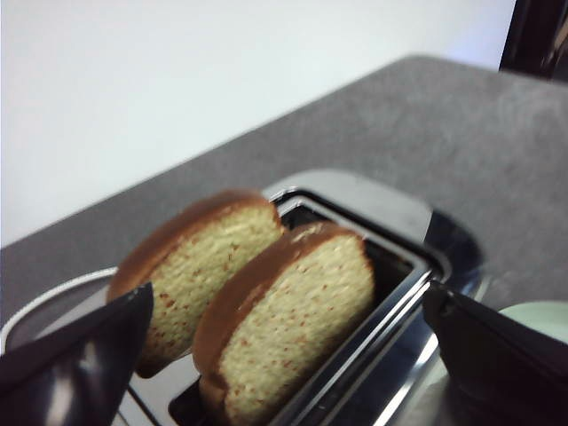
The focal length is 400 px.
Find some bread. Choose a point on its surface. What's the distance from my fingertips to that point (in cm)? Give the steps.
Where the fingertips would meet: pixel (290, 294), depth ≈ 13.3 cm
Bread: pixel (287, 310), depth ≈ 18.5 cm
Forward = object depth - fingertip depth = 18.5 - 13.3 = 5.2 cm
Right of the fingertips ≈ -0.1 cm
Down from the fingertips ≈ 1.7 cm
Straight-line distance = sqrt(forward^2 + right^2 + down^2) = sqrt(5.2^2 + (-0.1)^2 + 1.7^2) = 5.5 cm
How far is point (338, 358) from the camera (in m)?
0.192
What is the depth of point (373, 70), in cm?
93.2
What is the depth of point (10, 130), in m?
0.463
